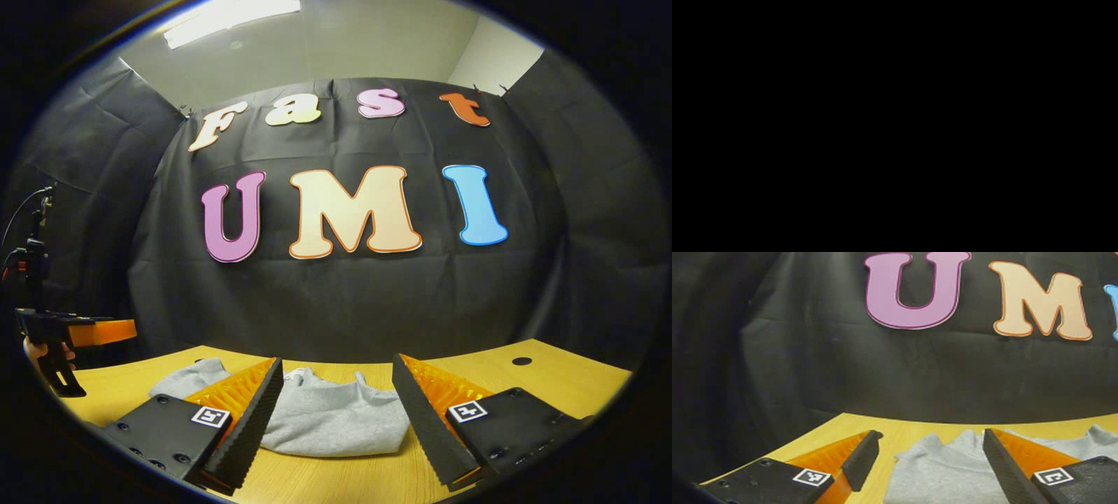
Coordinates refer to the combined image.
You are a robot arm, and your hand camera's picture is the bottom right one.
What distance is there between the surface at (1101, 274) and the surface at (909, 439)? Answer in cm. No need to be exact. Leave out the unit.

98

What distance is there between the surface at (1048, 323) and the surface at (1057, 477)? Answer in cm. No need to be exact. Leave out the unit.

66

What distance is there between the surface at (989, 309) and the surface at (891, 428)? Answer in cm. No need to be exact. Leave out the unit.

49

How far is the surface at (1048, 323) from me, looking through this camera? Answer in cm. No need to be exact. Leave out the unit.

53

